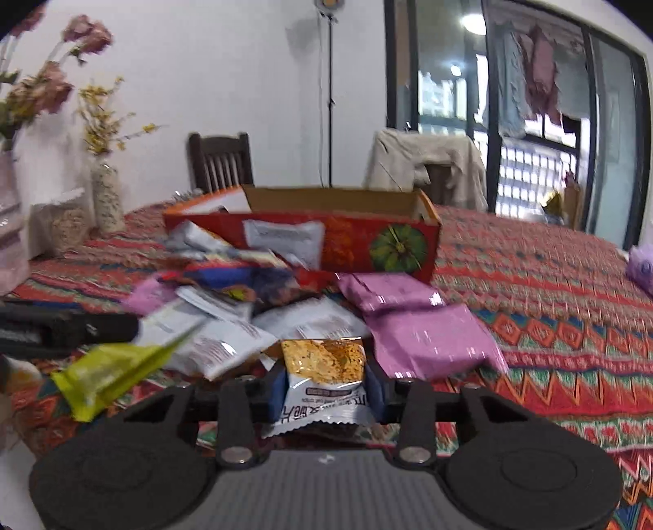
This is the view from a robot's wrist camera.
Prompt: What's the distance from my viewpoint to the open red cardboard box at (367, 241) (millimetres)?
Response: Around 297 millimetres

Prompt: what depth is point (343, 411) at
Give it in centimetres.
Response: Around 11.3 centimetres

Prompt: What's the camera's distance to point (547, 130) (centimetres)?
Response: Around 257.0 centimetres

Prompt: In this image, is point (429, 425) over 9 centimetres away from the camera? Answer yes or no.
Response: No

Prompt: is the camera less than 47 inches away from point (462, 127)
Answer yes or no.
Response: No

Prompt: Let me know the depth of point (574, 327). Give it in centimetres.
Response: Around 22.9 centimetres

